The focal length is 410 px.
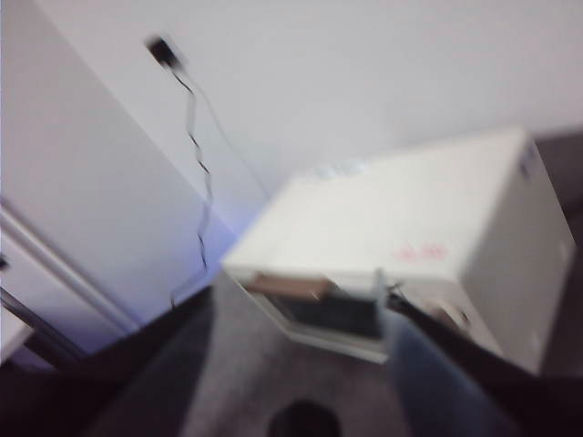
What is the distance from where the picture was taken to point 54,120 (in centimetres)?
115.5

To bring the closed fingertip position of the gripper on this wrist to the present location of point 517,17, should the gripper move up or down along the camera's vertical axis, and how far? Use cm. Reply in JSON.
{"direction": "up", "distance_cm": 31.2}

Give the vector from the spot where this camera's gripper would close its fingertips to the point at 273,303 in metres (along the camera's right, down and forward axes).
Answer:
(-0.037, 0.101, 0.467)

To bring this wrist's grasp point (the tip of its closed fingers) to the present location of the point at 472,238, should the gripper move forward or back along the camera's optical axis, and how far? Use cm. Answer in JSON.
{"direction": "forward", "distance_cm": 19.5}

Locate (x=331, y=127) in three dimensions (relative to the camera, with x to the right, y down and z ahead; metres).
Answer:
(0.070, -0.193, 0.886)

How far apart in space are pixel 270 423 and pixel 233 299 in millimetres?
334

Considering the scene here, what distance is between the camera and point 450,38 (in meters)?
0.643

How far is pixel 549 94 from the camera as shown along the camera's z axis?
654 mm

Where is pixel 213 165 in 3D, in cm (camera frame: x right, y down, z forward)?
(-24.8, -15.2, 119.5)

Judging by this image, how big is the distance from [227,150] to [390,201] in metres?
0.771

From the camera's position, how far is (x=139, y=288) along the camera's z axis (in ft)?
4.511

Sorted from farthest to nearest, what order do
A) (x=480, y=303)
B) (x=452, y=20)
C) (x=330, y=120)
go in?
(x=330, y=120)
(x=452, y=20)
(x=480, y=303)

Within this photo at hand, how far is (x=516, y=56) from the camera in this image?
63.1 centimetres

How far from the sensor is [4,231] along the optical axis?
1151mm

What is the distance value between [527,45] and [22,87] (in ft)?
3.905

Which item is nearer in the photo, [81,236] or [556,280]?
[556,280]

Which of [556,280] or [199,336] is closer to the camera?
[199,336]

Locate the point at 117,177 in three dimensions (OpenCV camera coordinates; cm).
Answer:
(-55.8, -12.4, 126.6)

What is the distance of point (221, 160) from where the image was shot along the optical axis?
1.161 meters

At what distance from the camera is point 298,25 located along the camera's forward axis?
73.2 centimetres

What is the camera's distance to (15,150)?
1.122 metres

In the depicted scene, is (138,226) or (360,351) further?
(138,226)

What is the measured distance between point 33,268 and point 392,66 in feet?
3.724

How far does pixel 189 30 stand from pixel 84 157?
56.5 centimetres

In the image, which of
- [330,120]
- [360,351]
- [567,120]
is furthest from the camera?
[330,120]

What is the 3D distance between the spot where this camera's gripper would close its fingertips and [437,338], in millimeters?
50

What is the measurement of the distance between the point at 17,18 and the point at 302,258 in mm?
1118
